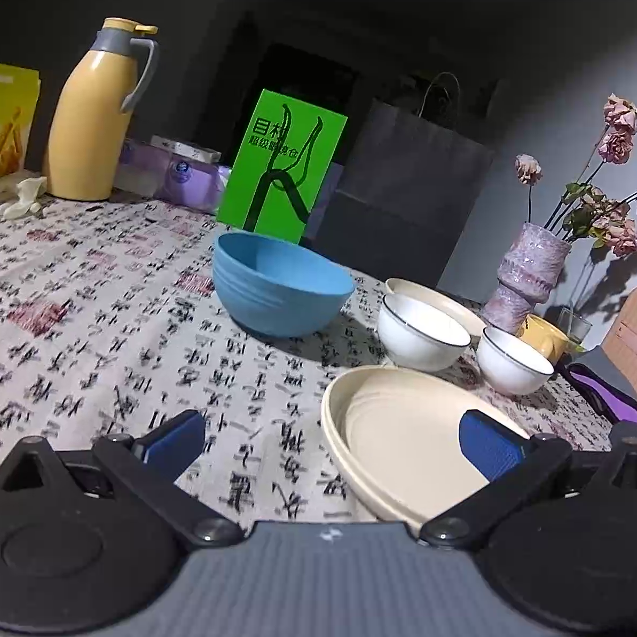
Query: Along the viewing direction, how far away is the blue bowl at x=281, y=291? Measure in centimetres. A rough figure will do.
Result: Close to 34cm.
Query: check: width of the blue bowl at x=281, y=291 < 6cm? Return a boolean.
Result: False
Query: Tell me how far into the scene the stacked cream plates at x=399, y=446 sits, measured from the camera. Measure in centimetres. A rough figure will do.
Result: Roughly 31cm.
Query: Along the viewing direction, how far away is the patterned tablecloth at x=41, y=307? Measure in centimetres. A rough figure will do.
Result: 27cm or so.
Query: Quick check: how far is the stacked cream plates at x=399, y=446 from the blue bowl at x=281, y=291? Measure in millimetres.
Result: Around 163mm, point to point.
